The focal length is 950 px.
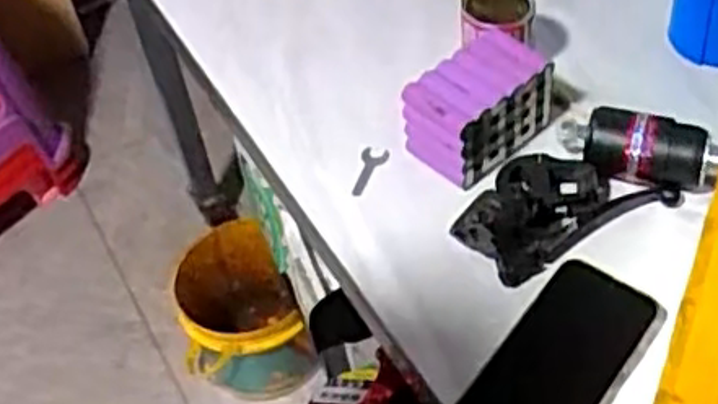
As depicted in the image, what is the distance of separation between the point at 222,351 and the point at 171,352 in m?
0.194

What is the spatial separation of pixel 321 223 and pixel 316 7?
0.333 metres

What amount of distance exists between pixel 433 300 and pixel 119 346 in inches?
40.89

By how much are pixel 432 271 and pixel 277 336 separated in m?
0.713

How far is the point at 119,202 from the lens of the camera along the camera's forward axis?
6.032ft

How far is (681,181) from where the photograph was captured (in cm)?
70.9

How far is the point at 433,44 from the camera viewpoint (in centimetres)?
90.8

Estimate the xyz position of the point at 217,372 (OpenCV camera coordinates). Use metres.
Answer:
(-0.200, 0.245, 1.472)

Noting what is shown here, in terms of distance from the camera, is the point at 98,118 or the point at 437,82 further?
the point at 98,118

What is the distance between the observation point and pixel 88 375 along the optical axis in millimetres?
1605

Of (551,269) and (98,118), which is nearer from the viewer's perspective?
(551,269)

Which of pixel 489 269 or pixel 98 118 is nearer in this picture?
pixel 489 269

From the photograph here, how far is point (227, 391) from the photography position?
1.517 m

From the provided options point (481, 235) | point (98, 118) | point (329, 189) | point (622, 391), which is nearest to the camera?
point (622, 391)

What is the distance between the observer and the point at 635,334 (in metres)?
0.631

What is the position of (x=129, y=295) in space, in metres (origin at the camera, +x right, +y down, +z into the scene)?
(-0.368, 0.149, 1.667)

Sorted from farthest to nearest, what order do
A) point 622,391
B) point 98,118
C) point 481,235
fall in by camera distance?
point 98,118, point 481,235, point 622,391

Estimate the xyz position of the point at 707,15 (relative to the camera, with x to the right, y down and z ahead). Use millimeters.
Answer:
(302, -161, 784)

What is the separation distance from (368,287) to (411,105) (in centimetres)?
14.1

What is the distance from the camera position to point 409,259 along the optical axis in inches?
28.28

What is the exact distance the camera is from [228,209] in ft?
5.430

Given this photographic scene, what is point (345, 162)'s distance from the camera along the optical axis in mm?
801

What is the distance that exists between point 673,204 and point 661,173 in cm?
2.7
